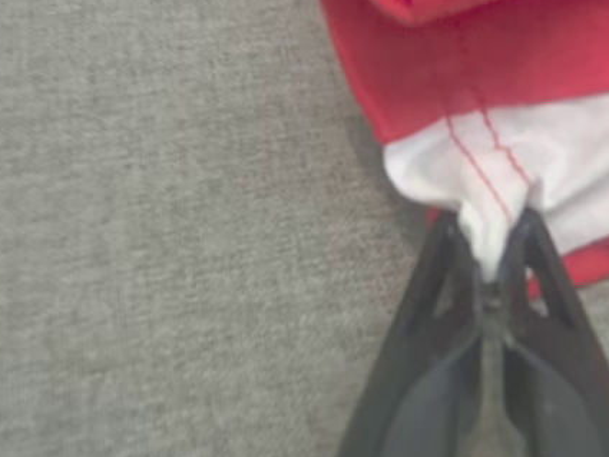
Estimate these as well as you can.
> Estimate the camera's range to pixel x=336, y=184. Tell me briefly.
Somewhere near 11.8 cm.
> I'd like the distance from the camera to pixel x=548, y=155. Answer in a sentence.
I'd say 10.2 cm.
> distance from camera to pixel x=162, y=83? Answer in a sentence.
It's 13.1 cm away.
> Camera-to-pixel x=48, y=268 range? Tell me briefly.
About 11.6 cm.
